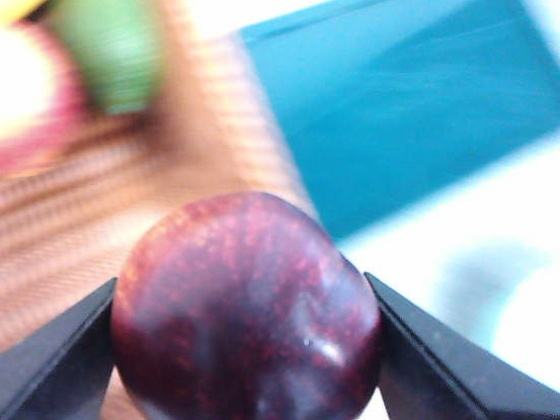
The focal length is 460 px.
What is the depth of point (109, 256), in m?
0.262
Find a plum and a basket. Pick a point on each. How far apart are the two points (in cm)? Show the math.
Plum: at (244, 309), depth: about 8.8 cm
Basket: at (22, 238), depth: about 25.5 cm
Offset across the image: about 12.2 cm
Depth offset = 25.5 - 8.8 = 16.7 cm
Distance = sqrt(offset across the image^2 + depth offset^2) = sqrt(12.2^2 + 16.7^2) = 20.7 cm
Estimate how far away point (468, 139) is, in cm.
33.4
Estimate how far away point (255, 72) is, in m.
0.313
